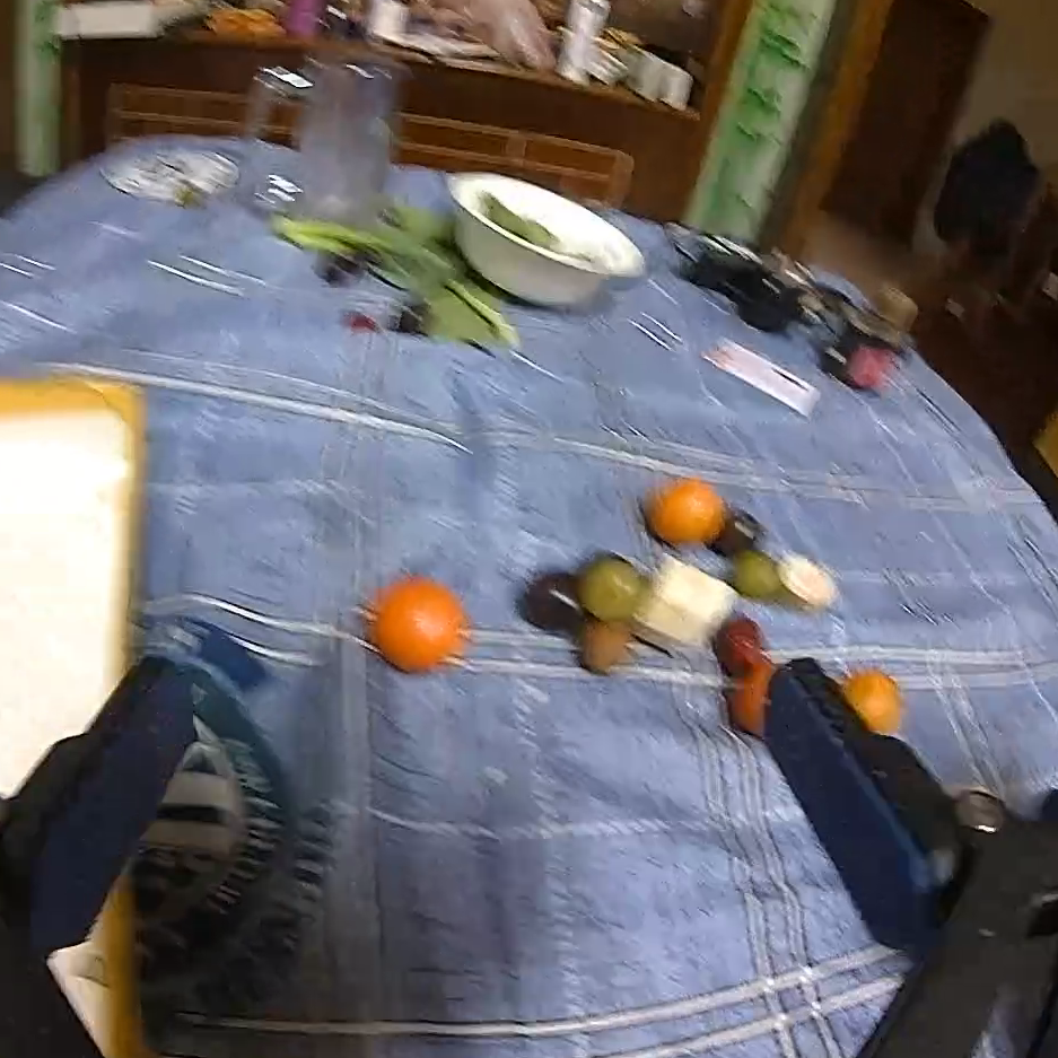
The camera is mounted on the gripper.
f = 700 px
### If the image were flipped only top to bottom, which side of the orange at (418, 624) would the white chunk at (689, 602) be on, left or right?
right

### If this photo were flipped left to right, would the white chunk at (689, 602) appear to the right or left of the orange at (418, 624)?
left

